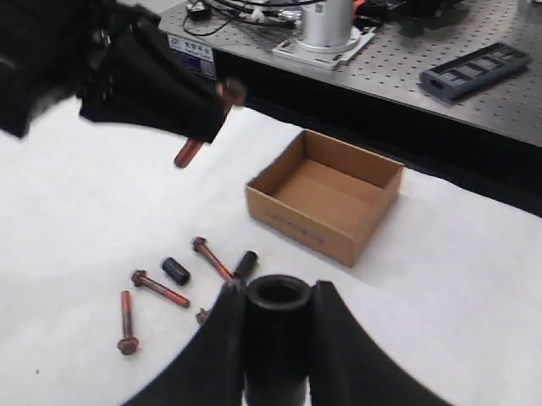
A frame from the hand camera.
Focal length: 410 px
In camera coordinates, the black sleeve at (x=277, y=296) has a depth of 11.0 cm.
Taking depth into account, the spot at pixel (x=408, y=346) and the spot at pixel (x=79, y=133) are 52.4 cm apart.
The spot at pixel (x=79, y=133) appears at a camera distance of 61.7 cm.
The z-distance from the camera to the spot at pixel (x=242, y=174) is 53.8 cm.
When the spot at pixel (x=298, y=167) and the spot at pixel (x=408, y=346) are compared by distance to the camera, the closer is the spot at pixel (x=408, y=346).
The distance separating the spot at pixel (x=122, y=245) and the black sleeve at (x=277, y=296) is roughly 40.9 cm.
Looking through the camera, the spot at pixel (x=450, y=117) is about 54.4 cm away.
